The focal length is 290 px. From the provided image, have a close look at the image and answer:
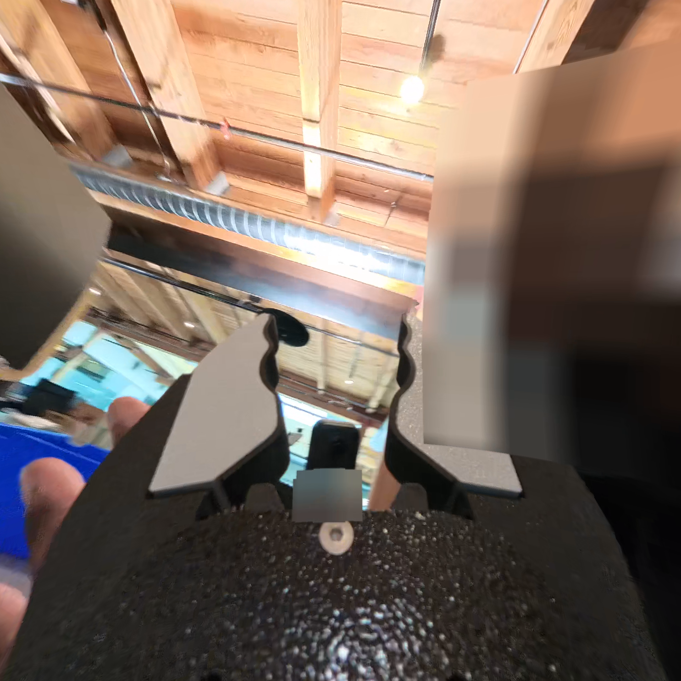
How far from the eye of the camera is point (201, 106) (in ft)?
8.192

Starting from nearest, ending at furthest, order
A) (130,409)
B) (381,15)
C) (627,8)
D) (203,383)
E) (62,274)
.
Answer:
(203,383)
(130,409)
(62,274)
(627,8)
(381,15)

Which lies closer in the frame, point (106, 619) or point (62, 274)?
point (106, 619)

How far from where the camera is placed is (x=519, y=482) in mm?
61

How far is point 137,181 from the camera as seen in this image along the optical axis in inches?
96.94

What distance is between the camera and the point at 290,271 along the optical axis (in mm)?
2808

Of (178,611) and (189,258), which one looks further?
(189,258)

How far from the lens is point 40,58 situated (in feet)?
7.753

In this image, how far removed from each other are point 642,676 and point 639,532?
9.73 inches

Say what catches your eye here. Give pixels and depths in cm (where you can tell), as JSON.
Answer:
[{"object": "small black block", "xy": [334, 446], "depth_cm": 25.0}, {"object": "blue bin", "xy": [22, 460]}, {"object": "ribbed silver duct", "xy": [239, 217], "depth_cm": 232.8}, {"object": "wooden beam ceiling", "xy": [258, 92], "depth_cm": 225.3}]

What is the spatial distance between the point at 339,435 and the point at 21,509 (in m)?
0.365

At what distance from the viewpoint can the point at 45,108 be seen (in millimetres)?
3018

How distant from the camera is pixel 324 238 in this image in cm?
222.6

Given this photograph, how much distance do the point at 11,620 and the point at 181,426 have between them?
7.6cm

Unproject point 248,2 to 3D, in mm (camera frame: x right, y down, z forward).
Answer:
(-595, -2183, 1847)

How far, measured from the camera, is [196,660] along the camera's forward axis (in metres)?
0.037

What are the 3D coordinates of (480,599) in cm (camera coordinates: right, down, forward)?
(2.1, 3.8, 4.2)

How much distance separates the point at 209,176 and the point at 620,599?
3.501m
